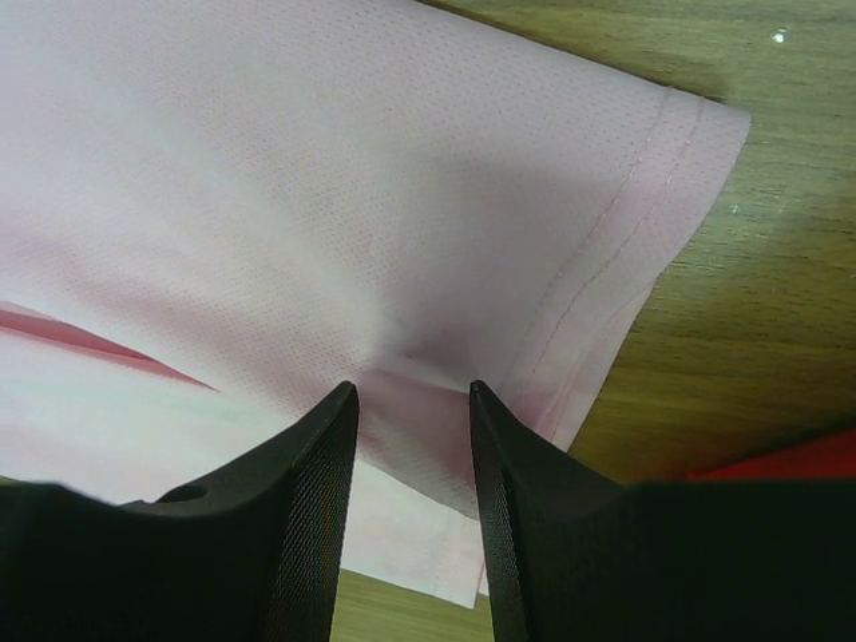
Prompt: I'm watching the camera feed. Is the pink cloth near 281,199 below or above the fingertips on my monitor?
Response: above

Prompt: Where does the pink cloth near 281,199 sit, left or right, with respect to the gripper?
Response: left

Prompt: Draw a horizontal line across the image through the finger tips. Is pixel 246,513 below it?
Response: yes

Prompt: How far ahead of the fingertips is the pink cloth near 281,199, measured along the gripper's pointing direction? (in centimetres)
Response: 3.4

